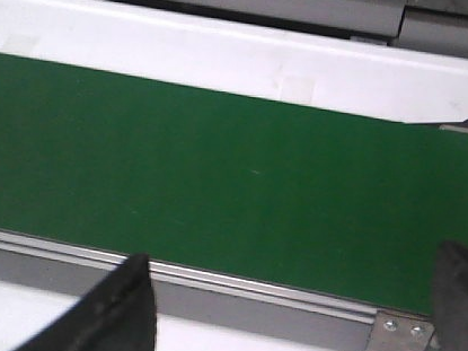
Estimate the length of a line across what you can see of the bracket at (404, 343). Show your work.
True size ≈ 3.5 cm
Opposite edges: (371, 332), (426, 350)
Apparent size = √((426 − 371)² + (350 − 332)²) = 58 px
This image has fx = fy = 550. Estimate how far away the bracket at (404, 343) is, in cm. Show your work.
Distance from the camera = focal length × true size ÷ apparent size = 550 × 3.5 ÷ 58 = 33.2 cm
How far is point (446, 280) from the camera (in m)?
0.104
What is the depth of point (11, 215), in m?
0.346
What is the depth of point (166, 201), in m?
0.359
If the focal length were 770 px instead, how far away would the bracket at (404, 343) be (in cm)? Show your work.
Distance from the camera = focal length × true size ÷ apparent size = 770 × 3.5 ÷ 58 = 46.5 cm
